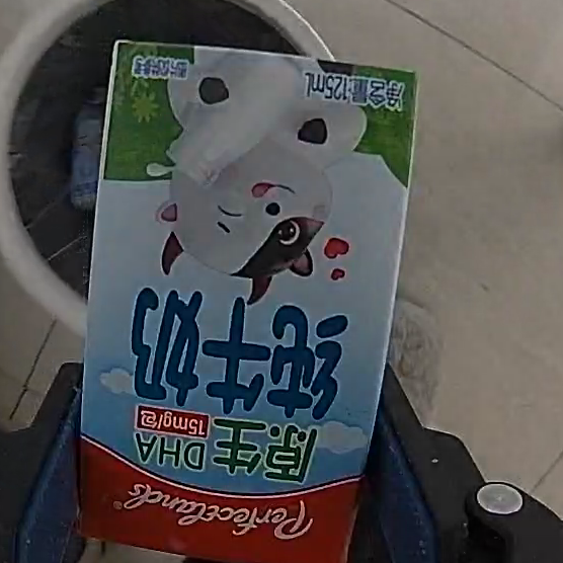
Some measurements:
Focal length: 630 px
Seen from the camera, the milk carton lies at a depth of 97 millimeters.
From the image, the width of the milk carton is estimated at 49 millimeters.
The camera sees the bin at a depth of 411 millimeters.
